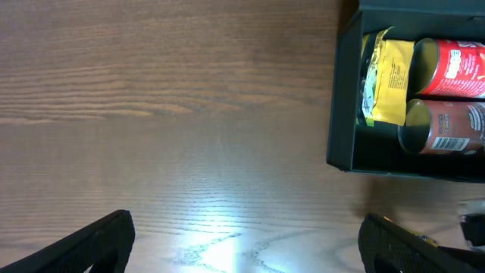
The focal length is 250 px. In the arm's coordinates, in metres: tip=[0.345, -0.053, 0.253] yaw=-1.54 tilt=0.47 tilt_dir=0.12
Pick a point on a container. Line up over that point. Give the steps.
Container: at (442, 130)
Going straight down, the gripper lands at: (251, 163)
Gap right in the picture ≈ 0.215 m
Gap up in the picture ≈ 0.045 m
Picture right, in the arm's axes = (cos(yaw), sin(yaw)) = (cos(-1.54), sin(-1.54)) = (0.031, -1.000)
Picture up, in the arm's axes = (-sin(yaw), cos(yaw)) = (1.000, 0.031)
Move = gap right * picture right + gap up * picture up = 0.215 * (0.031, -1.000) + 0.045 * (1.000, 0.031) = (0.052, -0.214) m
Target = tip + move = (0.345, -0.053) + (0.052, -0.214) = (0.397, -0.267) m
Distance to move = sqrt(0.052^2 + (-0.214)^2) = 0.220 m
Already lined up (within 0.02 m)? 0.220 >= 0.02, so no
